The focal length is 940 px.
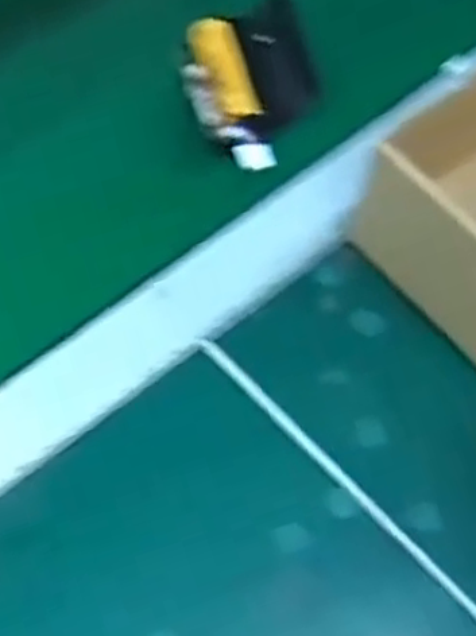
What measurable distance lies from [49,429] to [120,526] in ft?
0.191

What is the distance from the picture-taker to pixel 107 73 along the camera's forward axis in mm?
553

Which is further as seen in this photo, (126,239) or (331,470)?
(126,239)

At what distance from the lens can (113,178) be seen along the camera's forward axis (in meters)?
0.548

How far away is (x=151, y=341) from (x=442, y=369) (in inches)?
5.61

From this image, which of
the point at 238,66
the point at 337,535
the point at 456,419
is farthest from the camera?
the point at 238,66

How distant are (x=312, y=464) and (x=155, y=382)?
8.4 centimetres

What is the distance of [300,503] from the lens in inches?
16.65

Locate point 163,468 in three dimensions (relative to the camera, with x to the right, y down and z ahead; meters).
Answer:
(-0.034, 0.069, 0.428)

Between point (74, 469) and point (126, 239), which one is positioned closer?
point (74, 469)

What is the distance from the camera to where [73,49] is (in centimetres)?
55.5

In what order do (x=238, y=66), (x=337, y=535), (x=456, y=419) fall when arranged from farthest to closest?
(x=238, y=66), (x=456, y=419), (x=337, y=535)

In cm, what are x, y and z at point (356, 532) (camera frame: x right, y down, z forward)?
(5.3, 9.6, 41.8)

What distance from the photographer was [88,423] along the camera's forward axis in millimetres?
435

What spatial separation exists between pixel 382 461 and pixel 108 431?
0.129 metres

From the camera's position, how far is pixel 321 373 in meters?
0.464

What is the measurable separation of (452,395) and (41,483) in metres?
0.200

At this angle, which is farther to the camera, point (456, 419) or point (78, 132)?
point (78, 132)

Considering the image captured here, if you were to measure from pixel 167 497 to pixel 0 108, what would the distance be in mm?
260

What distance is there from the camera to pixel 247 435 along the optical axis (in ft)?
1.444

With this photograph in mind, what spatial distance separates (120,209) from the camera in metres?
0.552

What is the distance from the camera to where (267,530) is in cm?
41.5

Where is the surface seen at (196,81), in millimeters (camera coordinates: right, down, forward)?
(-23, -129, 531)
